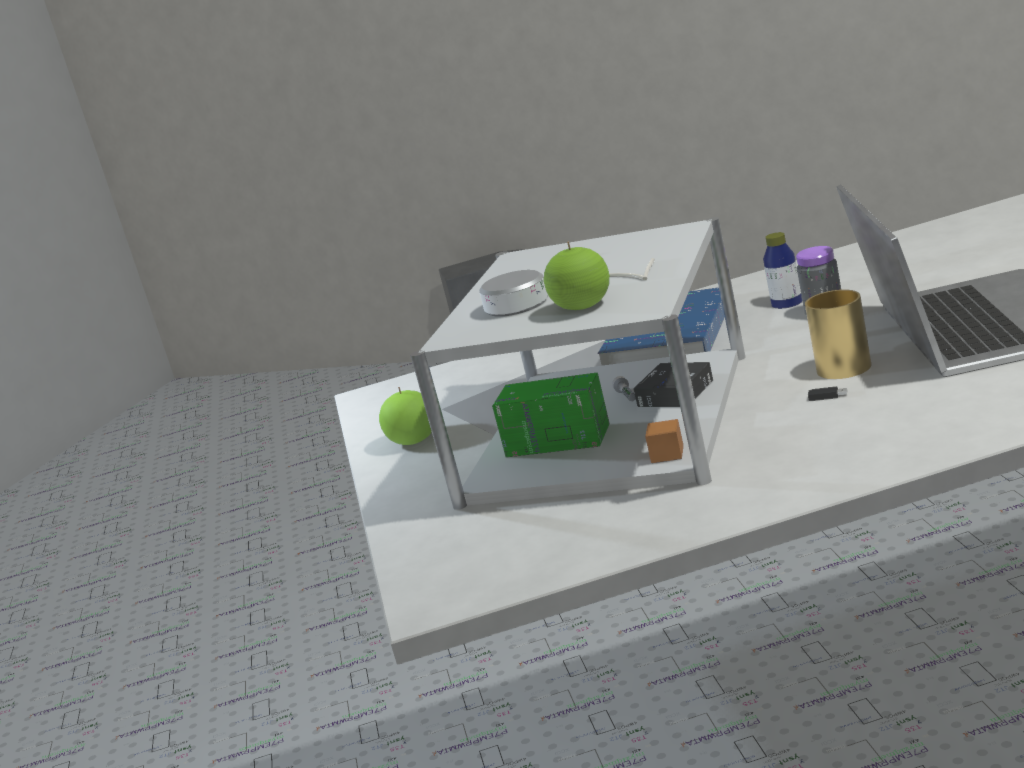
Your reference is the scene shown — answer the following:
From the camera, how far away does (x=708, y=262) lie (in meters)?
4.709

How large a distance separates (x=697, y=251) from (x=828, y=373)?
249mm

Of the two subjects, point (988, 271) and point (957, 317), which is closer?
point (957, 317)

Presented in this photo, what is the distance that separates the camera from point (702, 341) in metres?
2.050

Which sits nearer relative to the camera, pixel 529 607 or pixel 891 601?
pixel 529 607

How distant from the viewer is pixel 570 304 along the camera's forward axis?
1.687m

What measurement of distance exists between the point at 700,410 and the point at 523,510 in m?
0.291

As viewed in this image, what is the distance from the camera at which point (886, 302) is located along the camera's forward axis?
2022 mm

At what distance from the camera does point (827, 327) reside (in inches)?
72.74

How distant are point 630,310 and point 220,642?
2266 millimetres

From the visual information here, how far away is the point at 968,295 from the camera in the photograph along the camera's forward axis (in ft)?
6.604

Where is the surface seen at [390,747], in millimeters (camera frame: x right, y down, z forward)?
(-260, 778, 2964)

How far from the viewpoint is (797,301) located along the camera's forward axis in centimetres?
218.4

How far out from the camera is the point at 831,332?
1848 mm

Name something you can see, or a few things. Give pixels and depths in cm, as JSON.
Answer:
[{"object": "jar", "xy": [817, 272], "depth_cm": 206.7}, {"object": "mug", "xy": [838, 334], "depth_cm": 184.7}]

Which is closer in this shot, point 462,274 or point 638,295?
point 638,295

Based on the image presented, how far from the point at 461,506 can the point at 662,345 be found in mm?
470

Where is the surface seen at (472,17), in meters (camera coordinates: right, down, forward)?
(-0.134, -1.245, 4.702)
